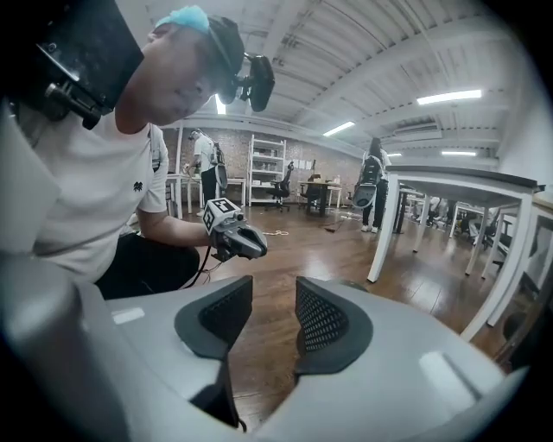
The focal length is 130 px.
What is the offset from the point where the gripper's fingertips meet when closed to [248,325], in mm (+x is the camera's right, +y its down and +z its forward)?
(-115, 407, 345)

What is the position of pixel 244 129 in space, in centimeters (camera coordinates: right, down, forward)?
(-106.7, -284.3, 367.8)

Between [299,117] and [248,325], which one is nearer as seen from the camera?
[248,325]

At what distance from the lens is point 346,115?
314.6 centimetres

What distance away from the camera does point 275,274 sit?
83.0cm

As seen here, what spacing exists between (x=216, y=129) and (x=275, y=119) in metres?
1.954

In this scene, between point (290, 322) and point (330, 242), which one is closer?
point (290, 322)

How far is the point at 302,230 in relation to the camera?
1.825 metres

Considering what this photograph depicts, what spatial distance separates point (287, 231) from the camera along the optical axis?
5.700 ft

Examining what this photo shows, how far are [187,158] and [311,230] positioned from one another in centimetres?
395.1

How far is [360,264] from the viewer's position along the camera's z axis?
3.110ft

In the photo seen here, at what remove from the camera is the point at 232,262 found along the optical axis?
91.9 centimetres

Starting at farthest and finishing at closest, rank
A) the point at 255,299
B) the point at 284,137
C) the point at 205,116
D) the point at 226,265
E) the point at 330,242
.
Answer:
the point at 284,137 → the point at 205,116 → the point at 330,242 → the point at 226,265 → the point at 255,299

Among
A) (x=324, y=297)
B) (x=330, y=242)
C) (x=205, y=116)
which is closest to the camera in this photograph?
(x=324, y=297)

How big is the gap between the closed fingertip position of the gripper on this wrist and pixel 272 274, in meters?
0.794

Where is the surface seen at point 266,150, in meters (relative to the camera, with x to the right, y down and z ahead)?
(-0.333, -2.096, 3.847)

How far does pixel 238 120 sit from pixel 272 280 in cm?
456.5

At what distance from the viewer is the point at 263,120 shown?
3.589 metres

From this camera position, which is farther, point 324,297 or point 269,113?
point 269,113

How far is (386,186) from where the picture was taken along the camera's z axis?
1858 mm

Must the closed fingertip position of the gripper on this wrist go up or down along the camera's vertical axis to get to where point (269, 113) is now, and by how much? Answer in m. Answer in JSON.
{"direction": "up", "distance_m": 3.335}

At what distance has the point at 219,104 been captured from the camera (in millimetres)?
2381

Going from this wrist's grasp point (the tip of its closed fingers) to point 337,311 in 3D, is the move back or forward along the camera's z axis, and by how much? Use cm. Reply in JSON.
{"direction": "back", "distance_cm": 5.2}

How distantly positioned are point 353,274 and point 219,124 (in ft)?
15.831

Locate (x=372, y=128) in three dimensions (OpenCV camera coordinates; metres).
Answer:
(3.408, -3.162, 3.472)

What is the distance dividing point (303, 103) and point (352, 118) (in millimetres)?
1696

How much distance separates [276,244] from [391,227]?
0.997 meters
